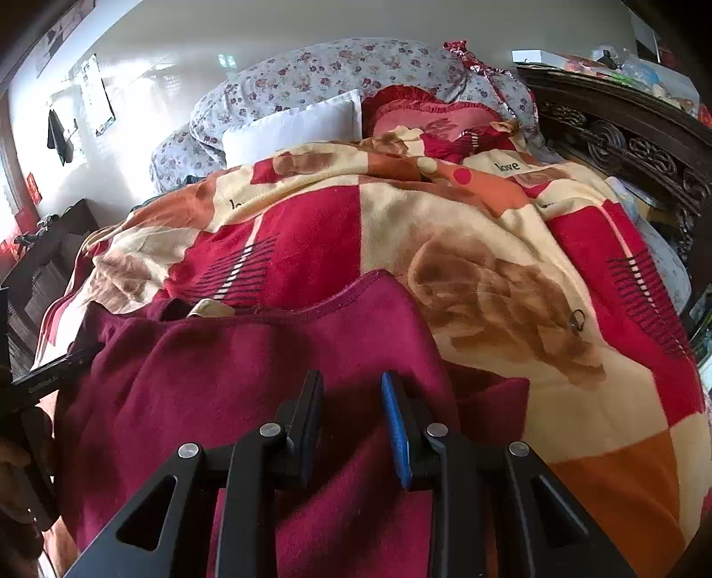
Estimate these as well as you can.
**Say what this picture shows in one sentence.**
Black gripper jaws are in front of a maroon piece of fabric on a bed covered with a colourful blanket, with pillows and a carved dark wooden piece of furniture behind.

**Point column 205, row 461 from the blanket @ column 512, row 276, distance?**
A straight line from point column 205, row 461 to the blanket @ column 512, row 276 would be 0.270 metres long.

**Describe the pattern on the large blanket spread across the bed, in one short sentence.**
It has patches of red, cream, orange and brown with large brown flowers and dark stitch-like lines.

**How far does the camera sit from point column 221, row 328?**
Point column 221, row 328 sits 0.161 metres from the camera.

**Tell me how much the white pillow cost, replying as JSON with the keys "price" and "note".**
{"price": null, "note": "The price of the white pillow can't be told from the photo."}

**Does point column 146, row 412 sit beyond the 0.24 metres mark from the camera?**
nope

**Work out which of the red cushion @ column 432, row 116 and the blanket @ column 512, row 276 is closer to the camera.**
Looking at the red cushion @ column 432, row 116 and the blanket @ column 512, row 276, the camera sits closer to the blanket.

